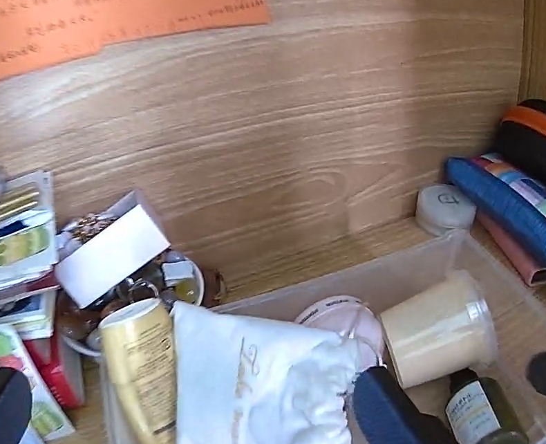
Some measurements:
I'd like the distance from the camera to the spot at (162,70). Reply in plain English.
The camera is separated from the spot at (162,70) by 10.8 inches.
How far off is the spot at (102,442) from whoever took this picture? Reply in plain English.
The spot at (102,442) lies at roughly 9.4 inches from the camera.
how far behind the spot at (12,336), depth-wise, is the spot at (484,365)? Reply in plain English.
Subtracting the depth of the spot at (12,336) from that of the spot at (484,365) gives 1.8 inches.
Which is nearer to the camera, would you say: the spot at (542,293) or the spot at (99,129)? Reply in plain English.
Out of the spot at (542,293) and the spot at (99,129), closest to the camera is the spot at (99,129).
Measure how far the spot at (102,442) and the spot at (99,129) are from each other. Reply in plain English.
The 3D distance between the spot at (102,442) and the spot at (99,129) comes to 8.6 inches.
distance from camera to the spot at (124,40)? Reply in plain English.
In this image, the depth of the spot at (124,40) is roughly 9.9 inches.
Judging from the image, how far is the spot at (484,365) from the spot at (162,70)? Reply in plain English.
Between the spot at (484,365) and the spot at (162,70), the distance is 11.4 inches.
